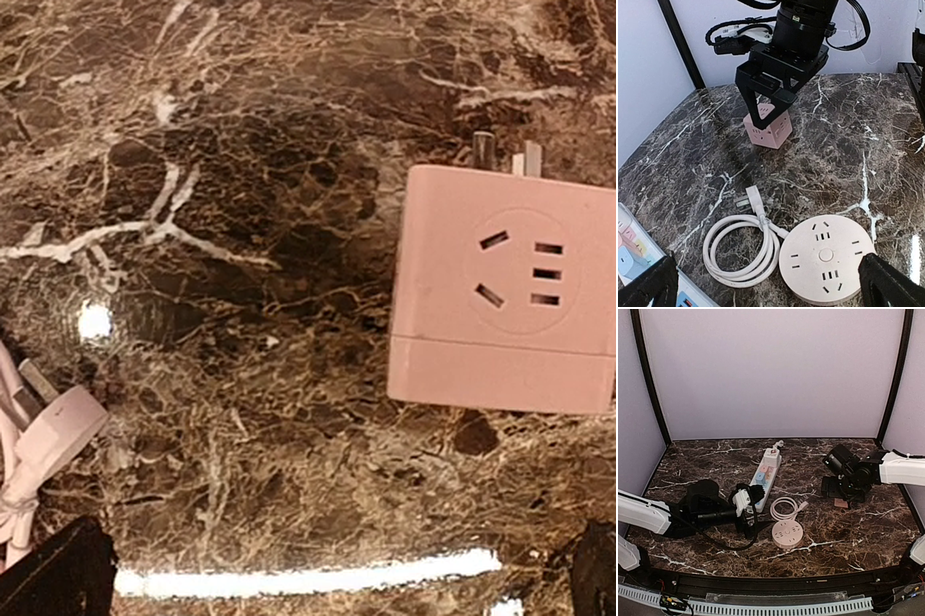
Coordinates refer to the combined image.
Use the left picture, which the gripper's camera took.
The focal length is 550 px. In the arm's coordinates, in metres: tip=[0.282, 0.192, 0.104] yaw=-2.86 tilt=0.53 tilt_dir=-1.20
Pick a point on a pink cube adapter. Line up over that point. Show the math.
Pink cube adapter: pixel (509, 288)
Spot straight below the gripper: (360, 451)
Gap right in the picture ~ 0.039 m
Gap up in the picture ~ 0.052 m
Picture right, in the arm's axes = (cos(yaw), sin(yaw)) = (cos(-2.86), sin(-2.86)) = (-0.961, -0.278)
Picture up, in the arm's axes = (-sin(yaw), cos(yaw)) = (0.278, -0.961)
Move = gap right * picture right + gap up * picture up = 0.039 * (-0.961, -0.278) + 0.052 * (0.278, -0.961) = (-0.023, -0.061) m
Target = tip + move = (0.282, 0.192) + (-0.023, -0.061) = (0.259, 0.131) m
Distance to move = sqrt((-0.023)**2 + (-0.061)**2) = 0.065 m
Lined up already (within 0.02 m)? 0.065 >= 0.02, so no
